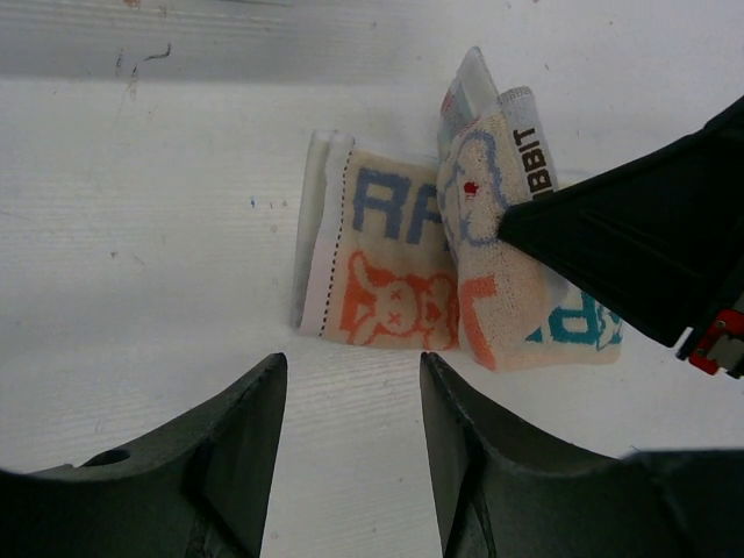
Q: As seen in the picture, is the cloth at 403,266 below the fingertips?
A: no
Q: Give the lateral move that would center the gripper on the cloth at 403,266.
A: 2.4 cm to the right
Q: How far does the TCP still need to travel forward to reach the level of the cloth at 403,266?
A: 11.8 cm
